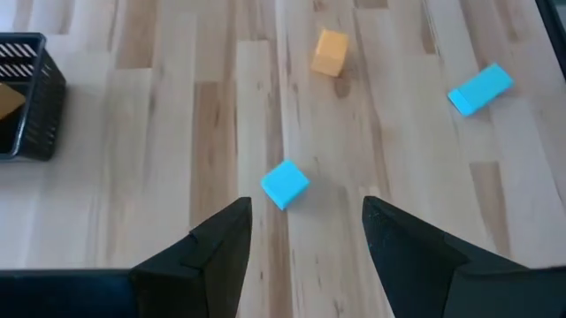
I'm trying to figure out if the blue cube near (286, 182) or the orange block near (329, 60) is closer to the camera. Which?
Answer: The blue cube.
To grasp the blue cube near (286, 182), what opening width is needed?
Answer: 1.3in.
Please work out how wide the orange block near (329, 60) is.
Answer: 1.1in.
